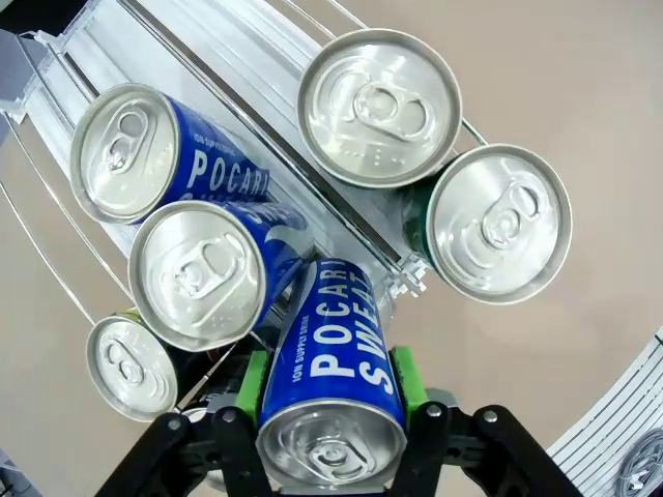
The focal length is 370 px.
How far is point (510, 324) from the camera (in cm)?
26.0
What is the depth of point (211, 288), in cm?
11.9
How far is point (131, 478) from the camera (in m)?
0.073
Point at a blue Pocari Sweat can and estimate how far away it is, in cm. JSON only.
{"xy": [333, 414], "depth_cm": 9.8}
